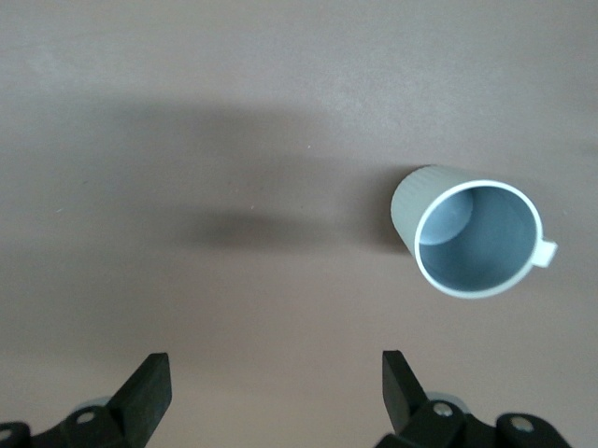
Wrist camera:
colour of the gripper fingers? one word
Black
Tell me how far into the scene the cup seen at (x=472, y=234) sits, measured from the camera. Say it as you would aloud.
Thirty-one centimetres.
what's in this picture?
A mug sits on a plain, smooth surface, with two gripper fingers showing at the bottom edge.
Of the surface at (x=479, y=383) and the surface at (x=143, y=74), which has the smaller depth?
The surface at (x=143, y=74).
the depth at the surface at (x=176, y=288)? Say it as you would aloud.
Thirty-six centimetres.
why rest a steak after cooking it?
Resting lets the juices settle back into the meat so fewer run out when you cut it.
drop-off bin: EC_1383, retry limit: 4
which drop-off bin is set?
The drop-off bin is EC_1383.
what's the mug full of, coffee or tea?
Neither, the mug looks empty.
